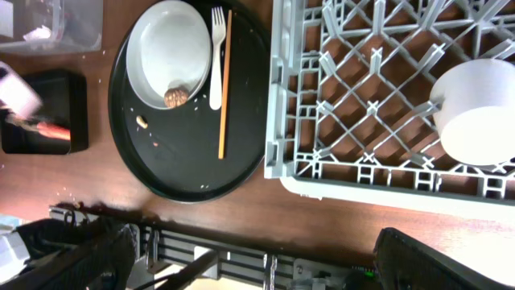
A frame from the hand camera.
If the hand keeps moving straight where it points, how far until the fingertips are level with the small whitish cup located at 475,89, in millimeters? Around 154 millimeters forward.
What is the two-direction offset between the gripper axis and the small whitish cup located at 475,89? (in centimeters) Move 19.0 centimeters right and 2.2 centimeters up.
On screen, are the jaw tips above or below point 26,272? In the photo, the jaw tips are above point 26,272.
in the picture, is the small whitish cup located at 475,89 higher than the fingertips Yes.
